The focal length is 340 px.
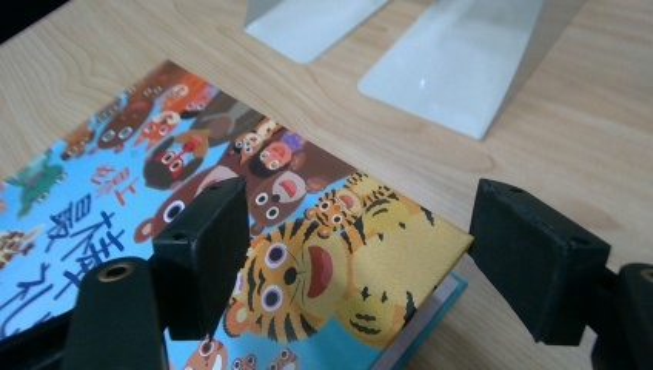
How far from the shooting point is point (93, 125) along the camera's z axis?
24.5 centimetres

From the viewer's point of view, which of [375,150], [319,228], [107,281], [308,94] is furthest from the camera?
[308,94]

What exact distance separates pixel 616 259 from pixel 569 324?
8.3 centimetres

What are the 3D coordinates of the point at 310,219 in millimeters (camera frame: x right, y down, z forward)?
(-7, 16, 155)

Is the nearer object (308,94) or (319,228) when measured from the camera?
(319,228)

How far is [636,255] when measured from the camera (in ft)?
0.411

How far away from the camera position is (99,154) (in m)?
0.224

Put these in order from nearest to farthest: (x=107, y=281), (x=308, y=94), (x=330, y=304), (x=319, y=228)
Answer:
(x=107, y=281) → (x=330, y=304) → (x=319, y=228) → (x=308, y=94)

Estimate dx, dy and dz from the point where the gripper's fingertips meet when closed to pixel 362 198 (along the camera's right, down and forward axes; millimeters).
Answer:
(8, -3, 41)

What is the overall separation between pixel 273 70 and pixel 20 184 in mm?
192

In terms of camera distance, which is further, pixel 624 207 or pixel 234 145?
pixel 234 145

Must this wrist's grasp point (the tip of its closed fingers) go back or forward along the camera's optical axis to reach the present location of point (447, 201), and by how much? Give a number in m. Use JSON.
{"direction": "forward", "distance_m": 0.043}

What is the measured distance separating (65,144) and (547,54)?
0.322 metres

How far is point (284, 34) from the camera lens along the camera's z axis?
25.8 cm

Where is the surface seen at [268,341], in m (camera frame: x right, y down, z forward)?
(-0.022, 0.060, 0.128)

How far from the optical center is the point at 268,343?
12.8 centimetres

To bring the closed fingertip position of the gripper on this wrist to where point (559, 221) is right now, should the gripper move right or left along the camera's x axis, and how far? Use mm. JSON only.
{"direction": "right", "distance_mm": 43}

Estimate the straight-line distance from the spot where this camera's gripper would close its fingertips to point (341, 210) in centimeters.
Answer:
4.0

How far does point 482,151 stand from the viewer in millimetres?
164

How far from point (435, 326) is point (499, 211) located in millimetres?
64

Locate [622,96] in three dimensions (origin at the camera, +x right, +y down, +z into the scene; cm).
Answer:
(14.4, -4.3, 16.1)

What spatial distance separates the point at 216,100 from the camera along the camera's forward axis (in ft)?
0.737

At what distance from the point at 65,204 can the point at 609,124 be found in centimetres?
30.1

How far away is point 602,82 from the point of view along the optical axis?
0.167 m

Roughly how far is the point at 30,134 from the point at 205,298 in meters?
0.309

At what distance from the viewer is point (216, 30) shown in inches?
11.44

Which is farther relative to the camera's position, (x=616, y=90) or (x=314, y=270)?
(x=616, y=90)
